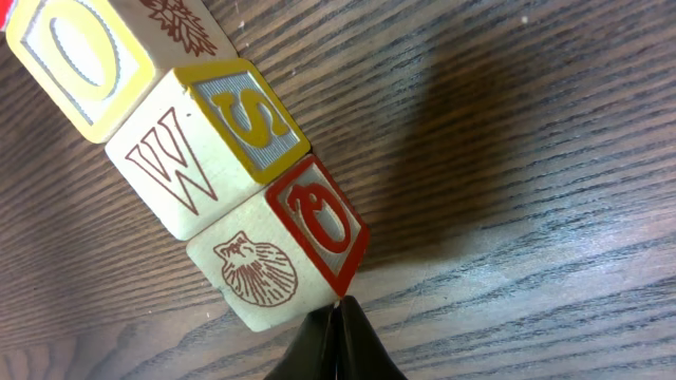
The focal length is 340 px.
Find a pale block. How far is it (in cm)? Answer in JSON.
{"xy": [278, 254], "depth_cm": 8.0}
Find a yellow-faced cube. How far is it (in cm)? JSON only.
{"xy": [209, 138], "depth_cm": 7.2}
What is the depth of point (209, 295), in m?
0.13
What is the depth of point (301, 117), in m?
0.09
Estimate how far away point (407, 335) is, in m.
0.11
